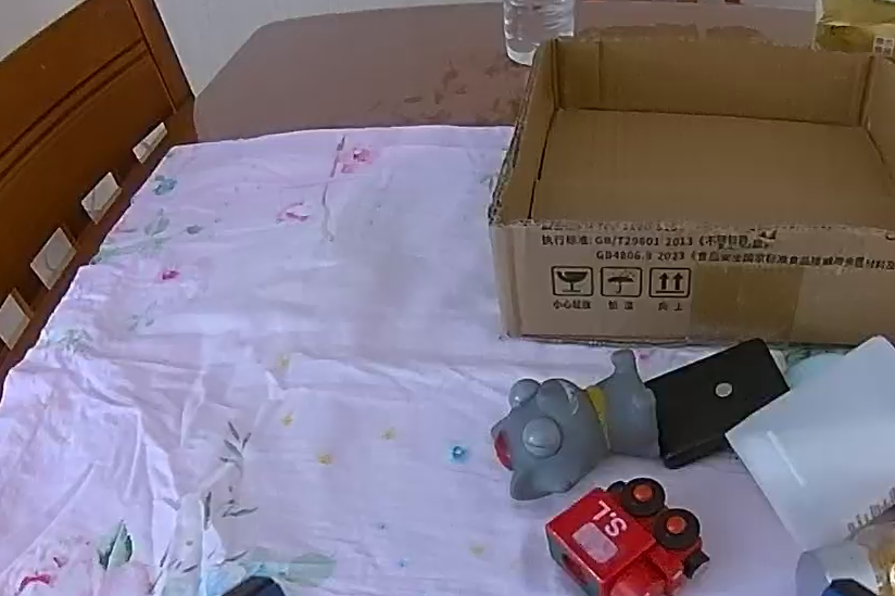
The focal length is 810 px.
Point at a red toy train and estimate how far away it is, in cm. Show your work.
Pixel: (626, 548)
Endpoints: (587, 493), (673, 593)
Size in the image = sqrt((673 - 587)^2 + (593 - 493)^2) = 132 px
Physical size ≈ 5.4 cm
Distance = focal length * physical size / size in the image = 810 * 5.4 / 132 = 33.1 cm
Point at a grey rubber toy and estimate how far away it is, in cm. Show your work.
Pixel: (553, 435)
Endpoints: (495, 450), (654, 400)
Size in the image = sqrt((654 - 495)^2 + (450 - 400)^2) = 167 px
Physical size ≈ 7.4 cm
Distance = focal length * physical size / size in the image = 810 * 7.4 / 167 = 35.9 cm
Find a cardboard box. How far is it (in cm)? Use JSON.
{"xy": [680, 191], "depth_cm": 50.3}
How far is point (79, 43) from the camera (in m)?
0.580
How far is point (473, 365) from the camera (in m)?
0.421
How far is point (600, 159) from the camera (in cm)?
53.2
